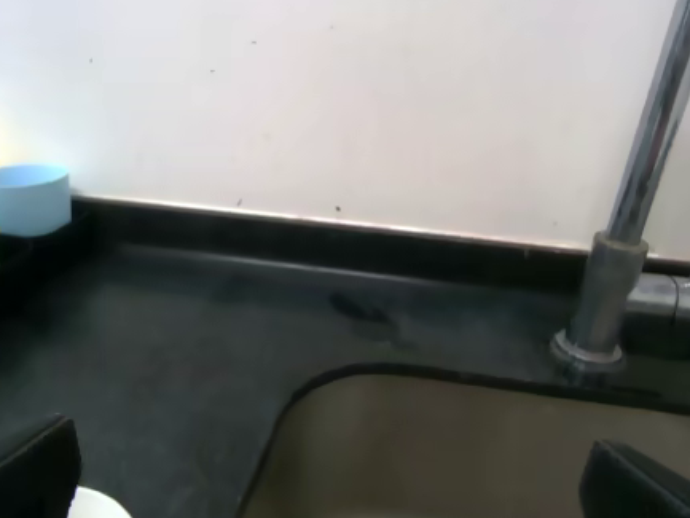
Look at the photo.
The camera is separated from the spot at pixel (689, 490) by eighty millimetres.
The direct distance between the spot at pixel (689, 490) and the spot at pixel (284, 378) works out to three hundred three millimetres.
Between the spot at pixel (316, 69) and the spot at pixel (225, 19), the distance is eighty-nine millimetres.
The distance separating the spot at pixel (225, 11) and the spot at pixel (284, 62) is roughly sixty-five millimetres.
